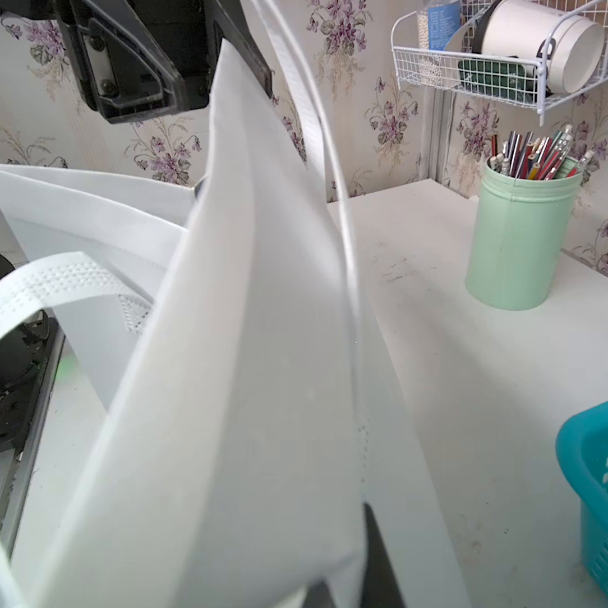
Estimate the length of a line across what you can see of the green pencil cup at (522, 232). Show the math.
Physical size ≈ 14.9 cm
Edges: (510, 309), (531, 180)
Apparent size = √((531 - 510)² + (309 - 180)²) = 131 px
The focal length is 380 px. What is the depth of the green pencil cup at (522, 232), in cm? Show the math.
Depth = focal length · physical size / apparent size = 380 · 14.9 / 131 = 43.2 cm
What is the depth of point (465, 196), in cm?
81.0
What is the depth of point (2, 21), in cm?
51.2
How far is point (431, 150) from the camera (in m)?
0.840
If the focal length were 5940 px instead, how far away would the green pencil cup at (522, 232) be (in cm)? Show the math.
Depth = focal length · physical size / apparent size = 5940 · 14.9 / 131 = 675.6 cm
